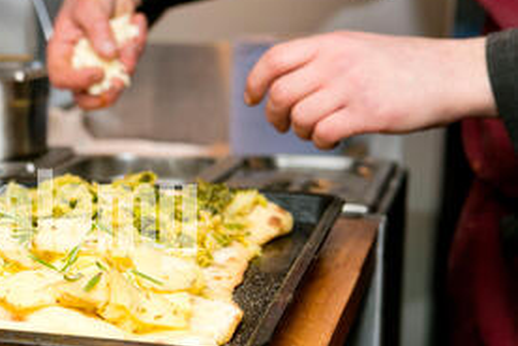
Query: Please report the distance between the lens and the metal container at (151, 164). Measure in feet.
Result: approx. 5.2 ft
